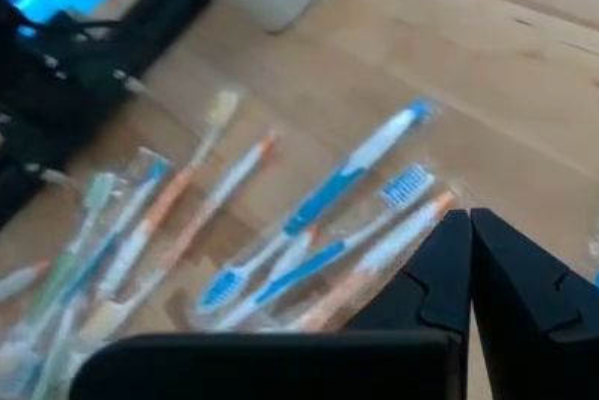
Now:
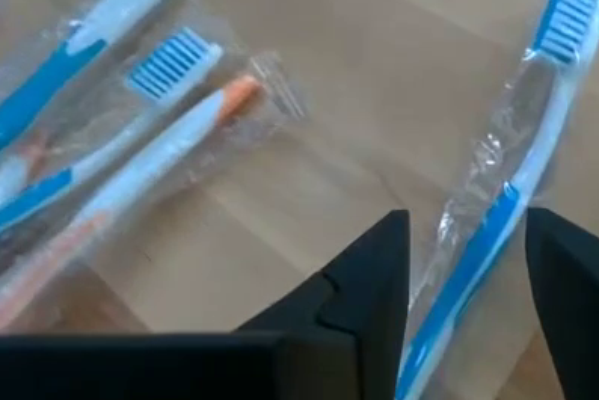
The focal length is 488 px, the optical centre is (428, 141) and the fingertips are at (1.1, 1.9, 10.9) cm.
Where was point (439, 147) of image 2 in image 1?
[565, 239]
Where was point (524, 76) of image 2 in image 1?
out of view
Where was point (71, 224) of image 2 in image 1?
[351, 273]
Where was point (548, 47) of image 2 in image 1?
out of view
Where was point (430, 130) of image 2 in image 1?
[560, 229]
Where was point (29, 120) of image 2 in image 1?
[318, 211]
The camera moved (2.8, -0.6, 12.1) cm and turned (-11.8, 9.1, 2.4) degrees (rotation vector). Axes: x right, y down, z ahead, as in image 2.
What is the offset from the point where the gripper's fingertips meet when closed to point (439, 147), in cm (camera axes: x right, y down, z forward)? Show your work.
In image 1: (565, 239)
Lens distortion: small
With the camera's turn undone = (565, 239) rotated by (11.8, -9.1, -2.4) degrees = (484, 132)
Shift in x = 484 - 439 = 45 px
Pixels from centre = 484 - 428 = 56 px
Depth = (focal length * move right - pixels from centre * move ahead) / shift = (488 * 2.8 - 56 * 12.1) / 45 = (1366.4 - 677.6) / 45 = 688.8 / 45 = 15.3 cm
Right of the camera = (x - centre x) * depth / focal length = (439 - 428) * 15.3 / 488 = 0.3 cm
Down from the camera = (y - centre y) * depth / focal length = (147 - 141) * 15.3 / 488 = 0.2 cm
Offset = (right, down, depth) - fingertips = (0.3, 0.2, 15.3) - (1.1, 1.9, 10.9) = (-0.8, -1.7, 4.4) cm
Is that point where the fingertips would close? no
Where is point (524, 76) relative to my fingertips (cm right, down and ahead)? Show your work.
In image 1: out of view, so can't triangulate
Depth by eye ~ 14.5 cm
Right of the camera = (x - centre x) * depth / focal length = (524 - 428) * 14.5 / 488 = 2.9 cm
Down from the camera = (y - centre y) * depth / focal length = (76 - 141) * 14.5 / 488 = -1.9 cm
Offset = (right, down, depth) - fingertips = (2.9, -1.9, 14.5) - (1.1, 1.9, 10.9) = (1.8, -3.8, 3.6) cm
Is that point where the fingertips would close? no
